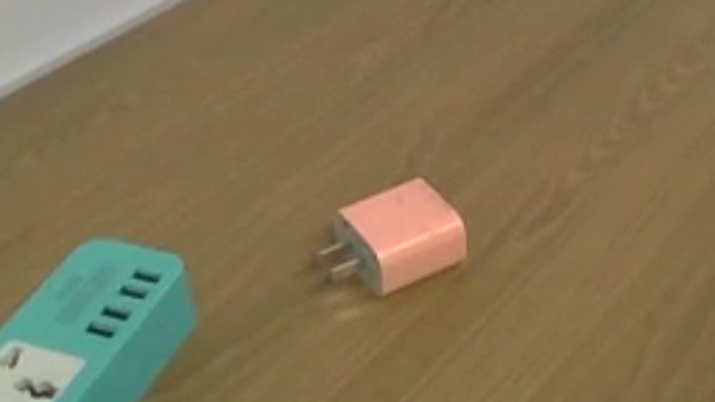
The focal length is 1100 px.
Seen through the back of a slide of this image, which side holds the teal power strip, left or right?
Right.
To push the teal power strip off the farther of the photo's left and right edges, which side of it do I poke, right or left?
Left.
